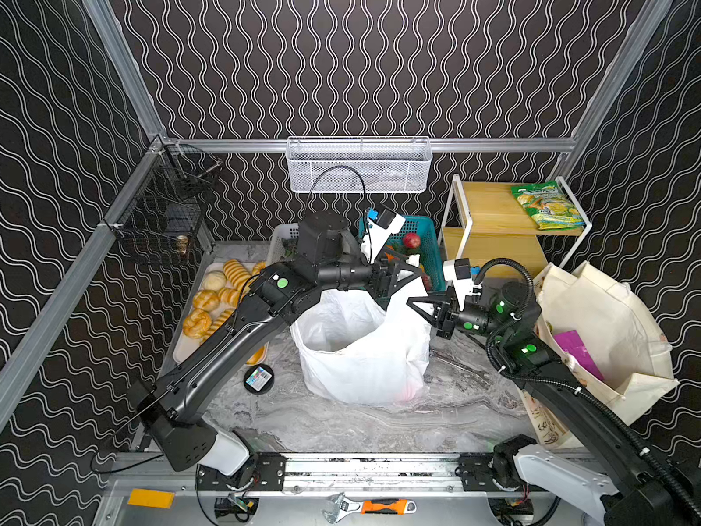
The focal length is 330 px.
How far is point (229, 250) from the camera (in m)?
1.22
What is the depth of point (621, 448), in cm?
43.1
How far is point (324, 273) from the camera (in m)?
0.51
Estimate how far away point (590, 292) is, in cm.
78.6
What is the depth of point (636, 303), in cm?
74.9
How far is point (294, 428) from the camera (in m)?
0.83
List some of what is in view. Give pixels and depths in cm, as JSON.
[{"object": "purple snack bag", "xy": [571, 341], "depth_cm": 81.1}, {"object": "green yellow snack bag", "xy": [550, 209], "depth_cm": 80.1}]
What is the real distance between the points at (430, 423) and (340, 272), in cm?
54.4
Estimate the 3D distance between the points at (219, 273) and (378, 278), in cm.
74.8
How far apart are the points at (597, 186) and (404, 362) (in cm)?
72.0
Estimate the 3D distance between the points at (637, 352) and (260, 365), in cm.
89.4
